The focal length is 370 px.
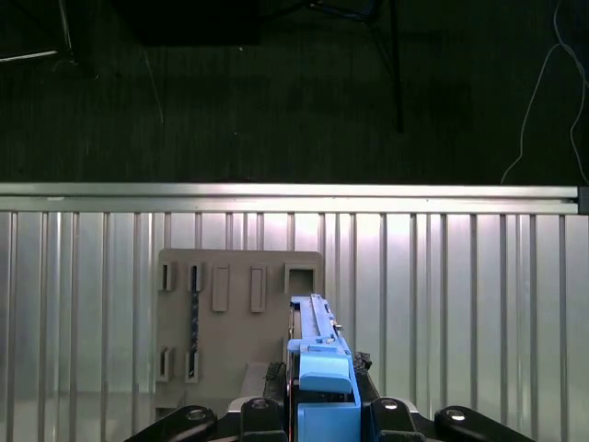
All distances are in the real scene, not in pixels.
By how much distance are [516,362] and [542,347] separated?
3.9cm

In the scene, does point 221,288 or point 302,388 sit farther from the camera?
point 221,288

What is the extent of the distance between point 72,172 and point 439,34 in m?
1.414

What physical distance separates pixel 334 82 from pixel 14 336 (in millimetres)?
1172

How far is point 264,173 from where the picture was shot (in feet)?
4.234

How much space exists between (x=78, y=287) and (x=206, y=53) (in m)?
1.080

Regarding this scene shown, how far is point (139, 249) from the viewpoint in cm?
46.6

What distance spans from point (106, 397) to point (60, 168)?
1.096 metres

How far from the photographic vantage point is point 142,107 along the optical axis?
128.7 cm

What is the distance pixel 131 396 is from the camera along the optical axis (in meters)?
0.462

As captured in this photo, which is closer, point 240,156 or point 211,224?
point 211,224

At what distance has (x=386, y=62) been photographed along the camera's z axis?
4.282 ft

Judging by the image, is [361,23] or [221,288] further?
[361,23]

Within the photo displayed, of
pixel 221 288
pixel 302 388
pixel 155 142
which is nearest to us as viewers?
pixel 302 388

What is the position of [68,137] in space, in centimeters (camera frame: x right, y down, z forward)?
(-80.5, -31.1, 128.3)

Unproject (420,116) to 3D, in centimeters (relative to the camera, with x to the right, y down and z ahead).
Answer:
(45.1, -39.1, 130.4)

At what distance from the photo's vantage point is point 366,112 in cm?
129.7

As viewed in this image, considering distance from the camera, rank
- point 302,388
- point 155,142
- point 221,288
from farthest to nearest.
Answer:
point 155,142, point 221,288, point 302,388

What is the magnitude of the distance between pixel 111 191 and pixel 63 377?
245 mm

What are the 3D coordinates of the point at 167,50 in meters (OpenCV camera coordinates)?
(-0.456, -0.625, 1.290)

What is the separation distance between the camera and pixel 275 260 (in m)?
0.459

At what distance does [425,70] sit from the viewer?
51.56 inches

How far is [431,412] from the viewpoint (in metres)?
0.468
